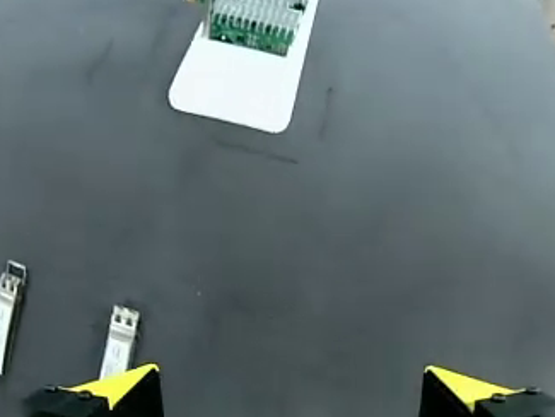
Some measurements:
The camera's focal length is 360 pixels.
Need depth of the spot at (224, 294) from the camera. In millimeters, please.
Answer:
190
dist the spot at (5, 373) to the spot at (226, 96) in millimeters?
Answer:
222
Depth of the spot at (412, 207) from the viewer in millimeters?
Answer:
232
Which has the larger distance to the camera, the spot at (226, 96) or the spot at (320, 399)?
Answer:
spot at (226, 96)
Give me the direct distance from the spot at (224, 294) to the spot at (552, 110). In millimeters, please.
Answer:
407
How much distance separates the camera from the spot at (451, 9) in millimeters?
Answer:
330
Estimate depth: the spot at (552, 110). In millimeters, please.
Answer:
319
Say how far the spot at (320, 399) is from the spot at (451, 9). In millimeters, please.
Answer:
408
